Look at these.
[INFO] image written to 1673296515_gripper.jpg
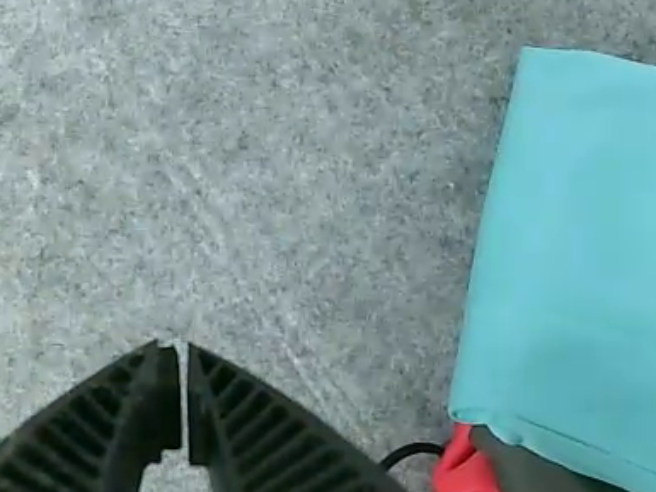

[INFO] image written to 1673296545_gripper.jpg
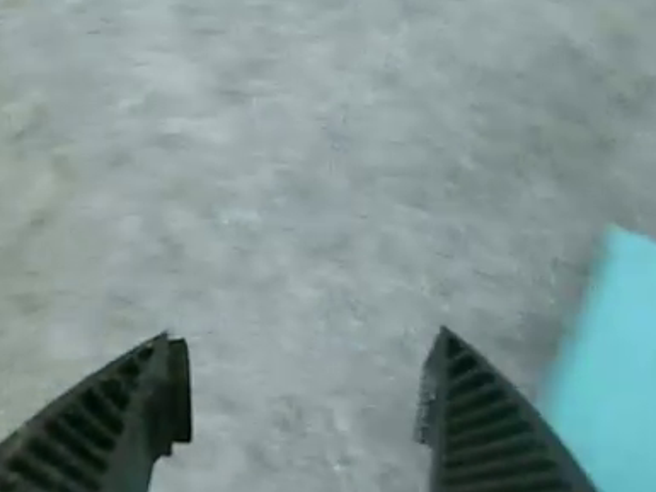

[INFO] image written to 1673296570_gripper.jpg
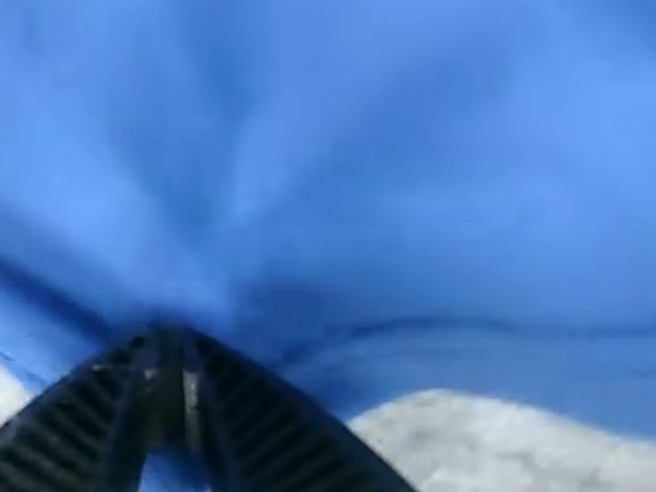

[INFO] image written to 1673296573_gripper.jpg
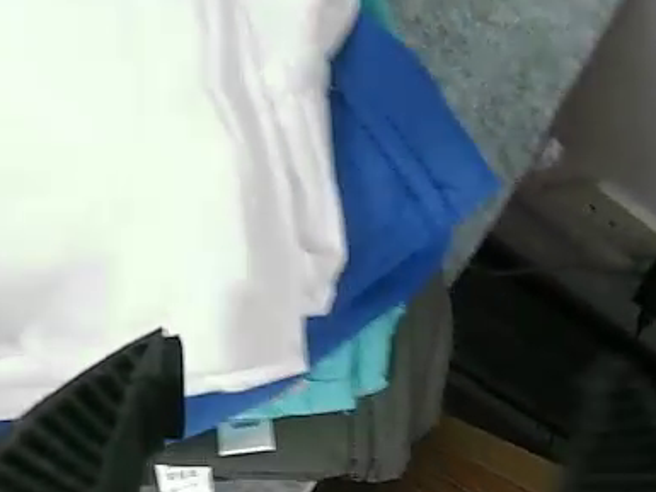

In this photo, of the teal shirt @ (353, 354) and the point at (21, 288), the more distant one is the teal shirt @ (353, 354).
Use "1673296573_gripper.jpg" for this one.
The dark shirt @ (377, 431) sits 22.8 cm from the camera.
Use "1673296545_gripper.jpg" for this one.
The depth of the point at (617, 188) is 32.3 cm.
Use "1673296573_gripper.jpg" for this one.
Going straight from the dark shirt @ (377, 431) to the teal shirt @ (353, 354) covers 2.5 cm.
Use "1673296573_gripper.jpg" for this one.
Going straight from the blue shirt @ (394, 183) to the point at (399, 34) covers 8.9 cm.
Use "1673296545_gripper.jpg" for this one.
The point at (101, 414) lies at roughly 11.0 cm from the camera.
